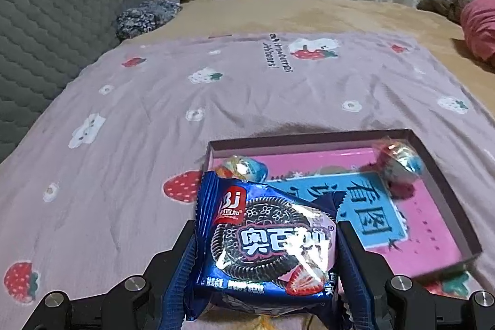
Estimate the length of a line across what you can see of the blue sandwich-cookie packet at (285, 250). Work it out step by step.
True span ≈ 5.2 cm
Edges: (196, 245), (335, 253)
Span in the image = sqrt((335 - 196)^2 + (253 - 245)^2) = 139 px
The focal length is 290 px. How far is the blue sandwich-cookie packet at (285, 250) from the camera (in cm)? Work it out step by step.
Depth = focal length * true span / span in the image = 290 * 5.2 / 139 = 10.8 cm
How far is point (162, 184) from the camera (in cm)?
36.7
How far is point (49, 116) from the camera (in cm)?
48.7
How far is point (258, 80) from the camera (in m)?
0.571
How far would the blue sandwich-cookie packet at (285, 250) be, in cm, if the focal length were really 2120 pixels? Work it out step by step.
Depth = focal length * true span / span in the image = 2120 * 5.2 / 139 = 79.3 cm
